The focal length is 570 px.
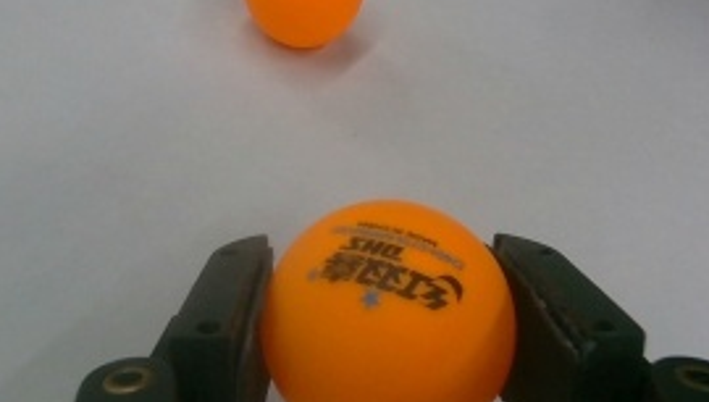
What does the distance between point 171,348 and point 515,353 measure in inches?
1.93

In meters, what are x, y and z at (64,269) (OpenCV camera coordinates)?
(-0.070, 0.016, 0.132)

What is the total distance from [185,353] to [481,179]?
130mm

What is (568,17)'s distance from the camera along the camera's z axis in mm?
249

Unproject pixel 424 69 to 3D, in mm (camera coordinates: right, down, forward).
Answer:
(24, -46, 207)

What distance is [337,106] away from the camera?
0.611 feet

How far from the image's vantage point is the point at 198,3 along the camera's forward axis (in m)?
0.202

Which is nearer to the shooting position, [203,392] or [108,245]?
[203,392]

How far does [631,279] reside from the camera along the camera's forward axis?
171 millimetres

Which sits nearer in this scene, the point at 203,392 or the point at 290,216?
the point at 203,392

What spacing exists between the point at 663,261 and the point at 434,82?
93mm

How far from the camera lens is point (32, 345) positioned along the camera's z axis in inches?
4.72

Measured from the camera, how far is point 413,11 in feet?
0.744

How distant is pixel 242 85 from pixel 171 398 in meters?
0.135

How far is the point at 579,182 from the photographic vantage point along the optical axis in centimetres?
19.0

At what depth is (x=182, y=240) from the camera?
5.68 inches

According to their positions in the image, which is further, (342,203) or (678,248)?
(678,248)
